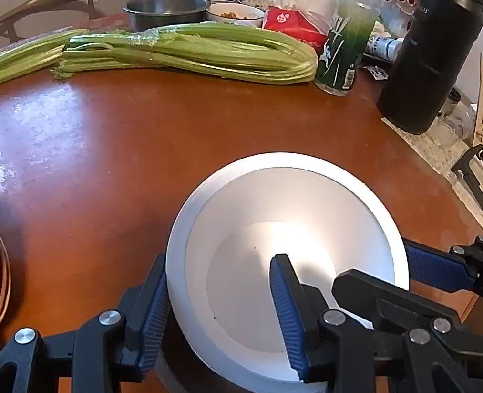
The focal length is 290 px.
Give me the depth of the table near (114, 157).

0.28 m

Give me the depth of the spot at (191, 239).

0.12 m

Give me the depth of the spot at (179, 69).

0.41 m

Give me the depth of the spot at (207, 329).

0.10 m

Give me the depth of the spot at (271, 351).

0.13 m

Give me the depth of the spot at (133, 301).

0.09 m

